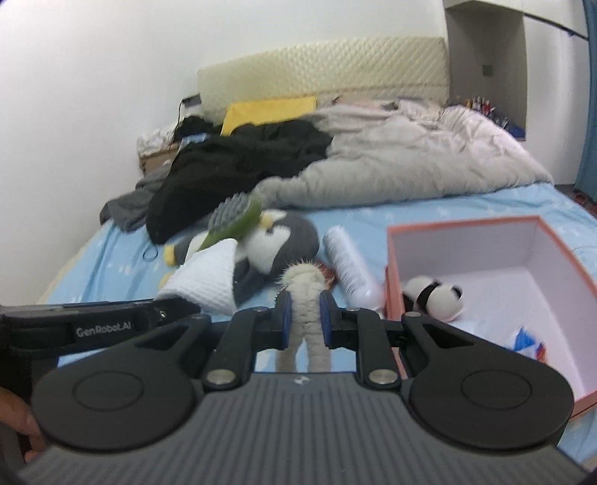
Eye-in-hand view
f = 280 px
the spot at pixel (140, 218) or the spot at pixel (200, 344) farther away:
spot at pixel (140, 218)
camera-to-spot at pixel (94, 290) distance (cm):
57.7
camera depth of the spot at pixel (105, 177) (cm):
144.0
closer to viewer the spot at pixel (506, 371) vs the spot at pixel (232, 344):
spot at pixel (506, 371)
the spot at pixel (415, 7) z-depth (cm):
137.2
